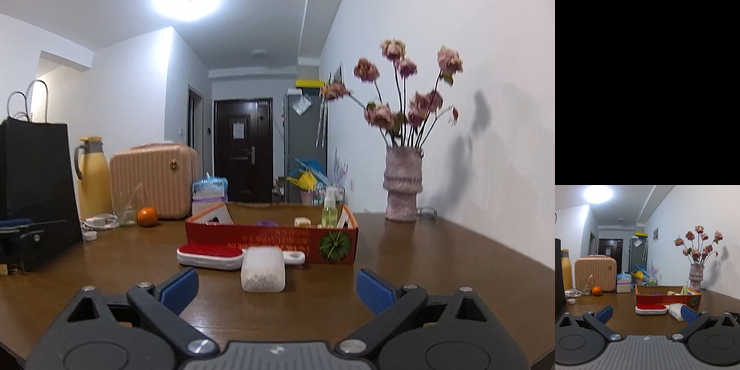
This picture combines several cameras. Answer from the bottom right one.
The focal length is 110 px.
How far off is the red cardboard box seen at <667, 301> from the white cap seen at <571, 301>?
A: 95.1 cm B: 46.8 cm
B: 46.8 cm
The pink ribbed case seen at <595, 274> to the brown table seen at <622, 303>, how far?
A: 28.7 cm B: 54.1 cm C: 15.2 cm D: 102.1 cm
A: 28.7 cm
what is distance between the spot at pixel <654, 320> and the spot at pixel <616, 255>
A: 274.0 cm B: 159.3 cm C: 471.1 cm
C: 471.1 cm
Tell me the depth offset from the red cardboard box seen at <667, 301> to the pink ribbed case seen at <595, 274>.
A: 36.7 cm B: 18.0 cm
B: 18.0 cm
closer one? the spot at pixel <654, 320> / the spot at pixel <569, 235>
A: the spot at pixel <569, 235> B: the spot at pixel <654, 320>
B: the spot at pixel <654, 320>
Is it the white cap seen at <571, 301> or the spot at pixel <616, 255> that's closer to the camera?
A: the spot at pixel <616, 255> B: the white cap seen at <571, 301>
B: the white cap seen at <571, 301>
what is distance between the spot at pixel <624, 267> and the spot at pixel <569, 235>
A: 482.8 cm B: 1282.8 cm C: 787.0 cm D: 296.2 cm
D: 296.2 cm
